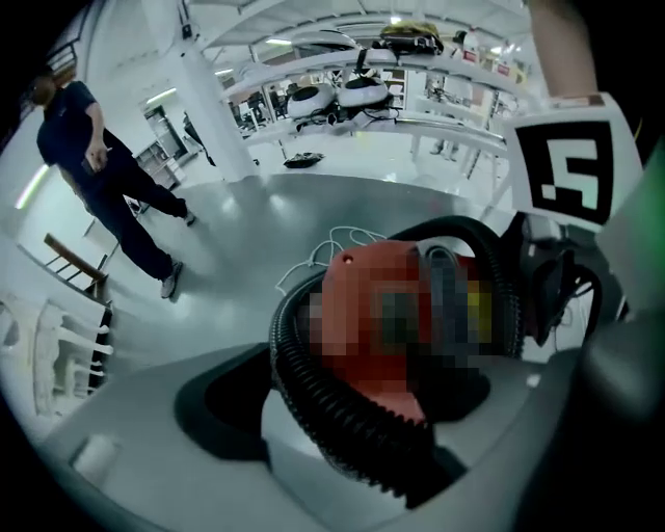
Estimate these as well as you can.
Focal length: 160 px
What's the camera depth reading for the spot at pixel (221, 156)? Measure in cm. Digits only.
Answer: 101.5
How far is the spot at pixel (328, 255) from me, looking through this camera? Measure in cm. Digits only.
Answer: 72.8
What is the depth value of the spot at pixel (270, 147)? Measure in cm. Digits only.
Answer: 246.5
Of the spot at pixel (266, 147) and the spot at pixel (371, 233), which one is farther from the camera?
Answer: spot at pixel (266, 147)
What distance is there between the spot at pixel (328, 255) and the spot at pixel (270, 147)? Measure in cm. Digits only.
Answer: 309.2
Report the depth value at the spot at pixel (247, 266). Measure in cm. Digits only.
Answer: 74.7
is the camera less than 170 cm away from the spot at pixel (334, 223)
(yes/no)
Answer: yes
